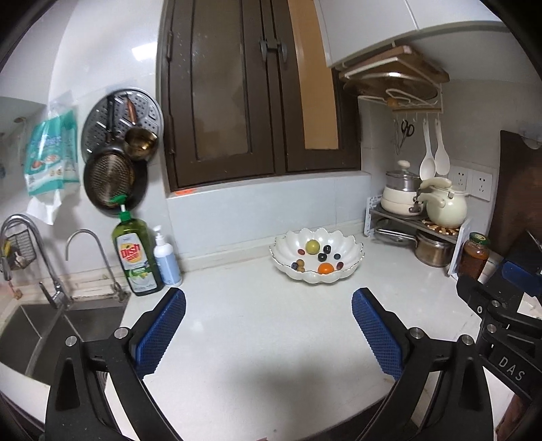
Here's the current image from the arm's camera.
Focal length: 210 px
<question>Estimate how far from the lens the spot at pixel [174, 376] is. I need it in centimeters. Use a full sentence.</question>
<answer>The depth of the spot at pixel [174, 376] is 29.2 cm.</answer>
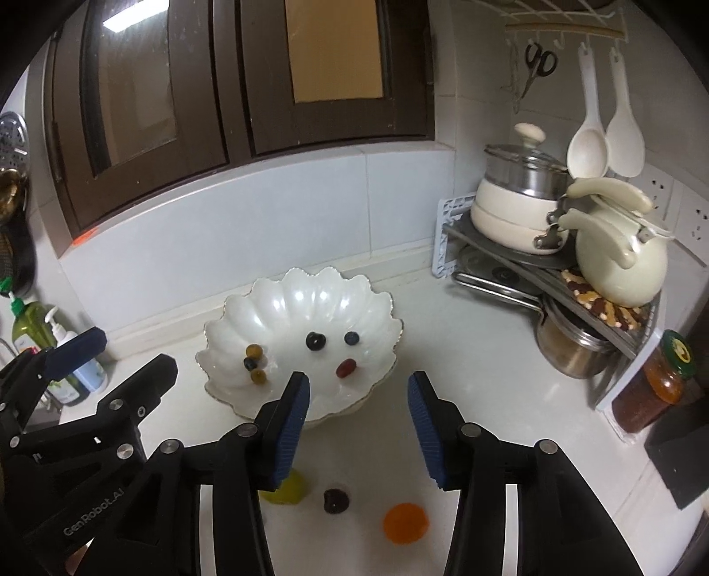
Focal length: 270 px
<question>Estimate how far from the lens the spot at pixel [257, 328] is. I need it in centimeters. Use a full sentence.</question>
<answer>The depth of the spot at pixel [257, 328] is 43.0 cm.</answer>
